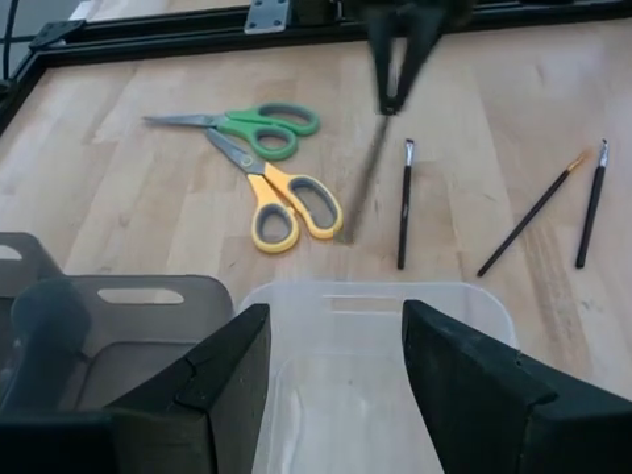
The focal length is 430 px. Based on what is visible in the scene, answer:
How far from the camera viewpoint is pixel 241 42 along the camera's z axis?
51.3cm

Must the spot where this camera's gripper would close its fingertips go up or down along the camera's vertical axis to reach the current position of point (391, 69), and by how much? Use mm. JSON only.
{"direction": "up", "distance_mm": 105}

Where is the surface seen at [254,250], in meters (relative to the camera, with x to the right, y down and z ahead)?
(-0.050, 0.011, 0.346)

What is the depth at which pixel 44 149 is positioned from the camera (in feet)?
1.49

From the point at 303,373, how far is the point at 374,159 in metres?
0.20

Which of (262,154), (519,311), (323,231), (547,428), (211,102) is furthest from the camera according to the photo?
(211,102)

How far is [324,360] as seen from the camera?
289 mm

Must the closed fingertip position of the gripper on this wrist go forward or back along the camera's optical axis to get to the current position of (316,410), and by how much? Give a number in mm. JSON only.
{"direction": "forward", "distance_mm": 160}

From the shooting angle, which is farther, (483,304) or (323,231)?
(323,231)

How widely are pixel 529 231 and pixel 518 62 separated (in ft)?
0.71

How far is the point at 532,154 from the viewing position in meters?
0.38

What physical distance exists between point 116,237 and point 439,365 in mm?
350

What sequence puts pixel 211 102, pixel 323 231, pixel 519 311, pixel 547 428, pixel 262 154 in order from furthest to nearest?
pixel 211 102 > pixel 262 154 > pixel 323 231 > pixel 519 311 > pixel 547 428

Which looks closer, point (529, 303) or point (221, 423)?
point (221, 423)

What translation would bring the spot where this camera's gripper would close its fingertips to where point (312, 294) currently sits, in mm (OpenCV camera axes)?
(-7, 23, 209)

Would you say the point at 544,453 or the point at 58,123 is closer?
the point at 544,453

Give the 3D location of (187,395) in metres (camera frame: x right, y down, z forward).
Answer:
(-0.018, 0.023, 0.060)

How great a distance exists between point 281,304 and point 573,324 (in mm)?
198

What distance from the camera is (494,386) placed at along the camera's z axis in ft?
0.22

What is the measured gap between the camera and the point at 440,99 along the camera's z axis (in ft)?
1.42

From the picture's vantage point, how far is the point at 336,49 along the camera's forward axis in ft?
1.64

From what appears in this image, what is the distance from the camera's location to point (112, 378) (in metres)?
0.29

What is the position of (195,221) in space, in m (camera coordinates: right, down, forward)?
(-0.107, -0.013, 0.371)

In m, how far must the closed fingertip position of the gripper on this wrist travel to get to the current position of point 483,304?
0.22

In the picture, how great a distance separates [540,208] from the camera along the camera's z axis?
0.34m

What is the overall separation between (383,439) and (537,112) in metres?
0.33

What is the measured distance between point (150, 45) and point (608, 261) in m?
0.53
